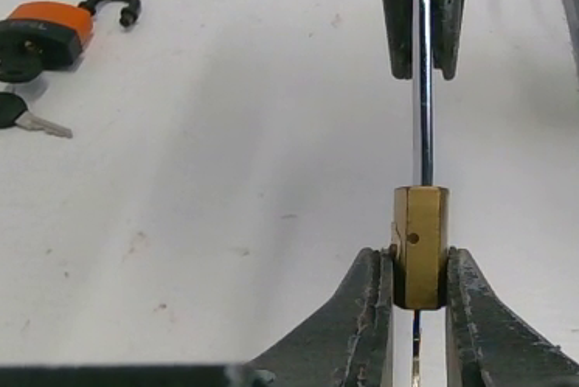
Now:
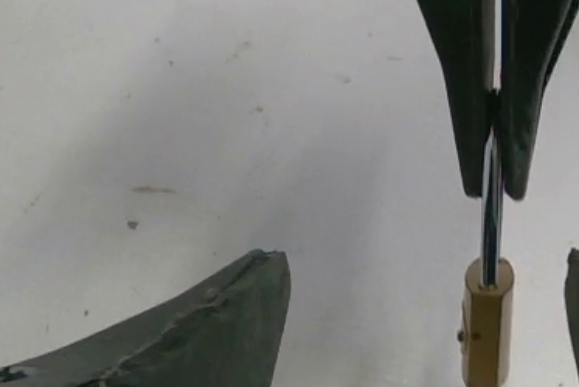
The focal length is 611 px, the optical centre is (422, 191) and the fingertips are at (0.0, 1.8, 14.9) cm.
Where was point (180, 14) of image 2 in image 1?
[69, 216]
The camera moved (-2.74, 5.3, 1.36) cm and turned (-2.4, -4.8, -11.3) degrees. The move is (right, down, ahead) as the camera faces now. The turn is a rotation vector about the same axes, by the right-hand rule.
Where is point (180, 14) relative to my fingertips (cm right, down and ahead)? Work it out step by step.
In image 1: (69, 216)
Lens distortion: small
Without the rotation = (69, 216) rotated by (2.4, 4.8, 11.3) degrees = (138, 128)
Parallax in y = 128 - 14 = 114 px
Pixels from centre = 128 - 191 = -63 px
Depth = (focal length × move down - pixels from centre × move ahead) / parallax = (611 × 5.3 - (-63) × 1.36) / 114 = (3238.3 - (-85.68)) / 114 = 3323.98 / 114 = 29.2 cm
Right of the camera = (x - centre x) × depth / focal length = (180 - 422) × 29.2 / 611 = -11.6 cm
Down from the camera = (y - centre y) × depth / focal length = (14 - 191) × 29.2 / 611 = -8.5 cm
Offset = (right, down, depth) - fingertips = (-11.6, -8.5, 29.2) - (0.0, 1.8, 14.9) = (-11.6, -10.3, 14.3) cm
Would the fingertips close on that exact spot? no
